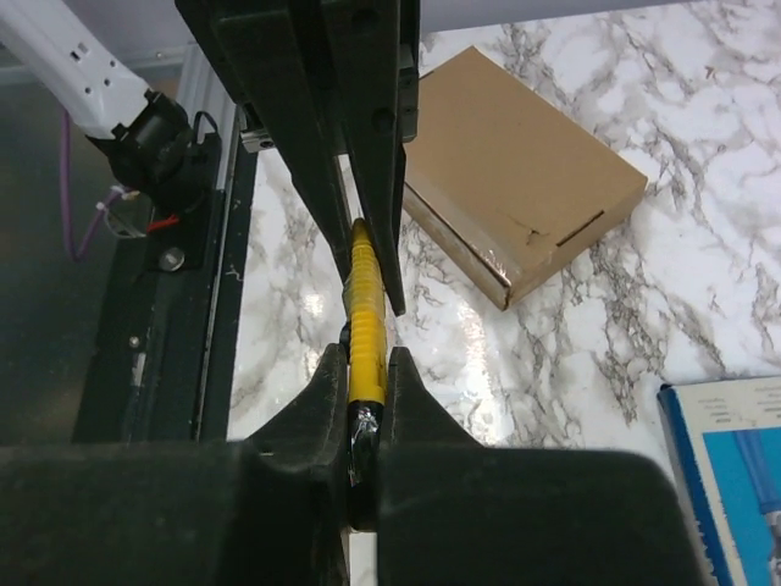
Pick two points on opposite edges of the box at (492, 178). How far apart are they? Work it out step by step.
Actual size ~ 18.9 cm
Endpoints: (433, 238), (559, 112)
Size in pixels = sqrt((559 - 433)**2 + (238 - 112)**2) = 178 px
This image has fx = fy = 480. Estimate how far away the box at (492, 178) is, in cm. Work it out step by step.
Distance from the camera = focal length * actual size / size in pixels = 480 * 18.9 / 178 = 51.0 cm
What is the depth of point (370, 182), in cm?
16.8
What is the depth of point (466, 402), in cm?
45.3
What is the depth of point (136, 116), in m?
0.451
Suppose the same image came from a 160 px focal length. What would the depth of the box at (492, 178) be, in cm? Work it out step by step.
Distance from the camera = focal length * actual size / size in pixels = 160 * 18.9 / 178 = 17.0 cm
